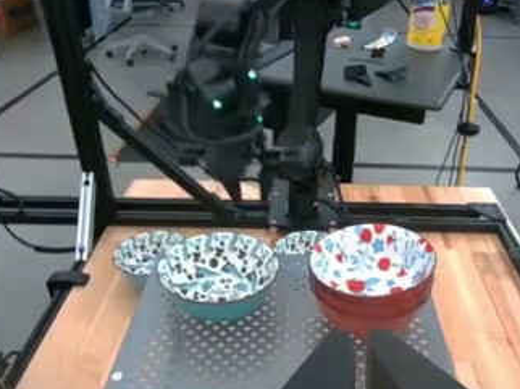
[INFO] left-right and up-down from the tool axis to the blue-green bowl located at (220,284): 100mm left, 151mm down.
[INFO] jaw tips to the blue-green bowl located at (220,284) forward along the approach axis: 387mm.
